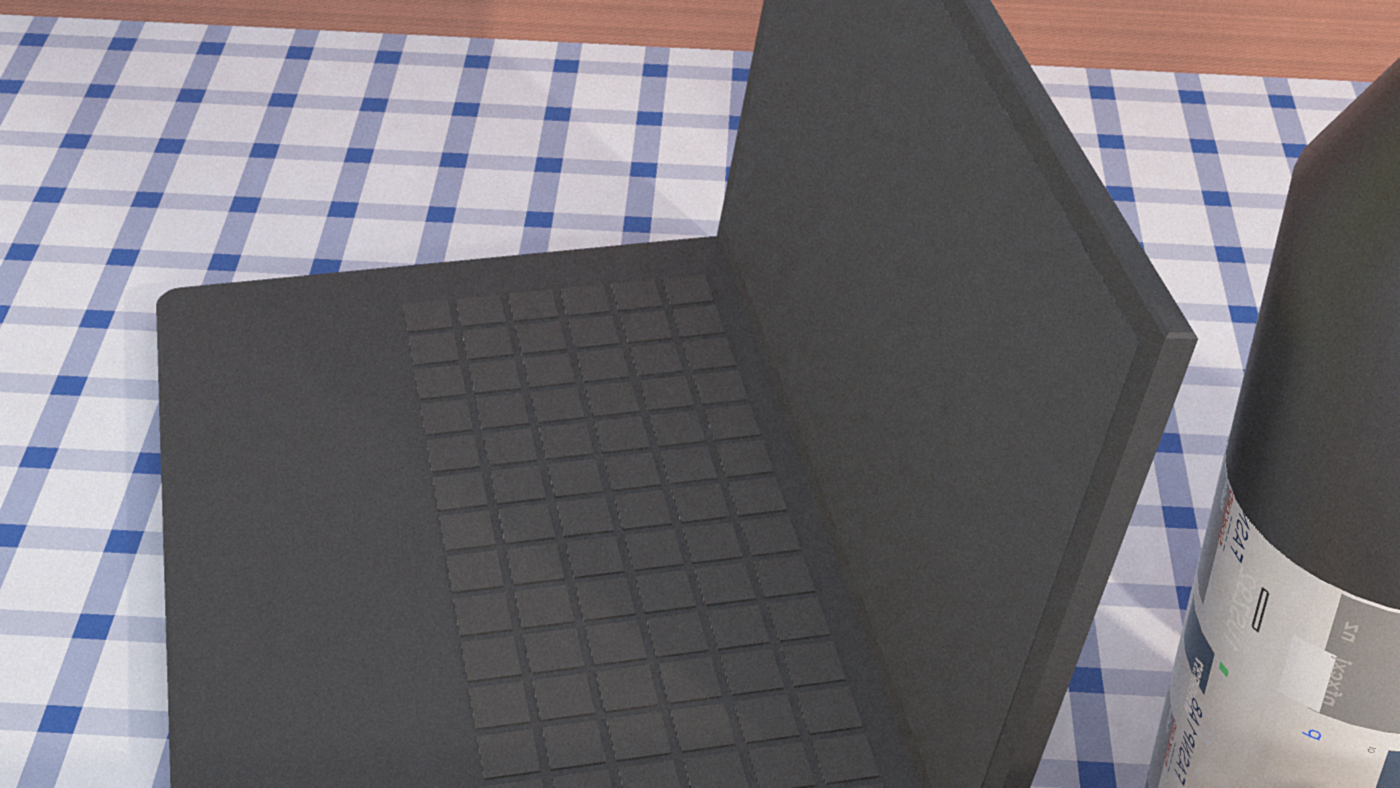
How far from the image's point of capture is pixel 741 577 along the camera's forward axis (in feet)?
2.263

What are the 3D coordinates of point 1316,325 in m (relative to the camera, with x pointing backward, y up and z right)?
(-0.464, 0.014, 0.130)

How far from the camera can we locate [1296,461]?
483mm

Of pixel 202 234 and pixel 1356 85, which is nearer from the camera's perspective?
pixel 202 234

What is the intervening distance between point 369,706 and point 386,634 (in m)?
0.029

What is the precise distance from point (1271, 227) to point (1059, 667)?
1.240 ft

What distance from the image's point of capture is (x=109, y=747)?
2.118ft

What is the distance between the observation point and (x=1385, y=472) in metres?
0.466

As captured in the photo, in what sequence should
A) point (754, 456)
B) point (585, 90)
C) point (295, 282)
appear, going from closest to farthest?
point (754, 456)
point (295, 282)
point (585, 90)

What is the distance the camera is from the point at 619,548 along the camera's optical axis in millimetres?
700

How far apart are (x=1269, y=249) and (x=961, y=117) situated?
30.5 cm

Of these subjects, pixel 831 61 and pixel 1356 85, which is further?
pixel 1356 85

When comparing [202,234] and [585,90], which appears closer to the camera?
[202,234]

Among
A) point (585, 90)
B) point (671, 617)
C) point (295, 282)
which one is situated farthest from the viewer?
point (585, 90)

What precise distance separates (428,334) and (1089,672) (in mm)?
261

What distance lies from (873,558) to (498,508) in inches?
5.03

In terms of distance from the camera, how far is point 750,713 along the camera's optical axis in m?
0.646

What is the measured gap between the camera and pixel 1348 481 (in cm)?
47.3

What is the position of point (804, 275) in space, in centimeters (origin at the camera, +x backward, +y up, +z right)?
(-72.9, 3.9, 3.5)

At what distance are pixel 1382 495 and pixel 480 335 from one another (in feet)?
1.264

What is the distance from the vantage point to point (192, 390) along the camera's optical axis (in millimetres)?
754

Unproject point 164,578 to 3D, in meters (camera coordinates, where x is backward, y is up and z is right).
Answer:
(-0.686, -0.057, -0.167)

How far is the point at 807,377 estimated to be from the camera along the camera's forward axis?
72.6 centimetres
